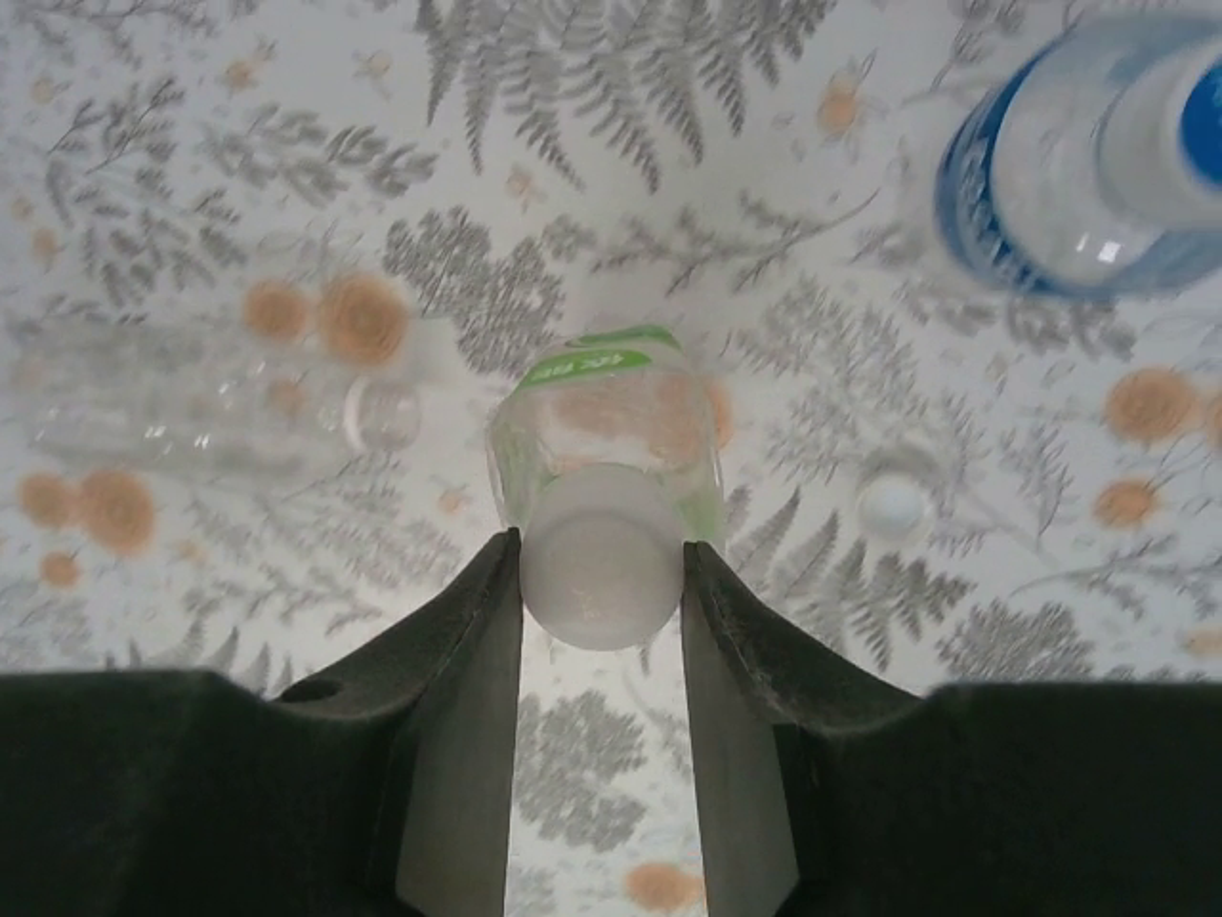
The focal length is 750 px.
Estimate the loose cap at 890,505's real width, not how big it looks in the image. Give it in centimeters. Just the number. 3.0
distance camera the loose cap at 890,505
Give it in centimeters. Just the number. 30.6
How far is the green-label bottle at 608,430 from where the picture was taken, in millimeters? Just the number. 186
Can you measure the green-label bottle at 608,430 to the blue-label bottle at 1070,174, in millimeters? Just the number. 114
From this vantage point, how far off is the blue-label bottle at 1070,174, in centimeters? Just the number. 15.5
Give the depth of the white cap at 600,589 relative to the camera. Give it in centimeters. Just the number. 13.9
